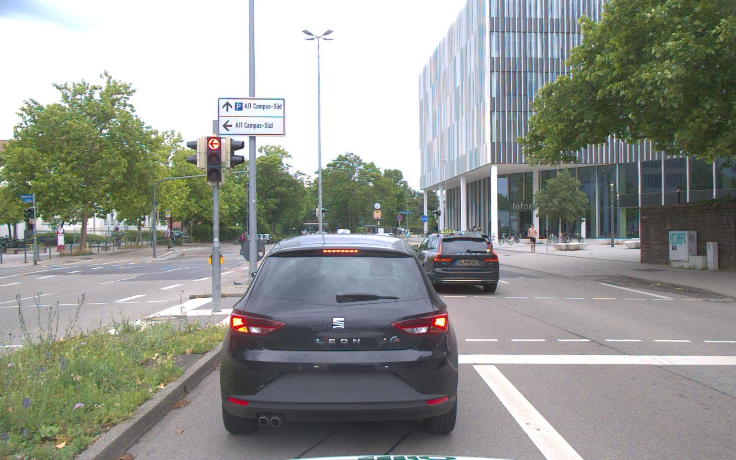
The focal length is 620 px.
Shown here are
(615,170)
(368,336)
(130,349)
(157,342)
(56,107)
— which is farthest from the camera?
(615,170)

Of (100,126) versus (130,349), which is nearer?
(130,349)

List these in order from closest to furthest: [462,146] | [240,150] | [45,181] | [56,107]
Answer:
1. [240,150]
2. [45,181]
3. [56,107]
4. [462,146]

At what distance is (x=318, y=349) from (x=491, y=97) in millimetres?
65361

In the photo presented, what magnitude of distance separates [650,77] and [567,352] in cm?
1096

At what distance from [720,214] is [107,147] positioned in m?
38.0

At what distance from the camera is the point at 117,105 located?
154 ft

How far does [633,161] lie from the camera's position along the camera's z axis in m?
66.2

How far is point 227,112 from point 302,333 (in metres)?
12.9

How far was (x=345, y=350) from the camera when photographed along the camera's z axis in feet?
13.0

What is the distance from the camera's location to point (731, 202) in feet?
70.2

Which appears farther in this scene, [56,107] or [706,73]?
[56,107]

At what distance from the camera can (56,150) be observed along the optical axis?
41895 millimetres

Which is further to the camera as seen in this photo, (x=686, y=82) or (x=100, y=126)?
(x=100, y=126)

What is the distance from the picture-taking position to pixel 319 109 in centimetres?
4233

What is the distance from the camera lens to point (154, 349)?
7017mm

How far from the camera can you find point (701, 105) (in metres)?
16.9

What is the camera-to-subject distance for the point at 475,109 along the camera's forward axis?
71.3 metres

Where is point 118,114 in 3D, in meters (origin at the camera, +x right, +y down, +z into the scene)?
(-18.35, -7.61, 44.37)

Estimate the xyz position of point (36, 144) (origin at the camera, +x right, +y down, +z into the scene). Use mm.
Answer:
(-22811, -5292, 41841)

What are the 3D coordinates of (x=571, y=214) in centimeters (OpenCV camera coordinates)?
(1601, -91, 5015)

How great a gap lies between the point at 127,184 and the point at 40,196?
633cm

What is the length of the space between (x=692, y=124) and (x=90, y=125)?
38509 millimetres
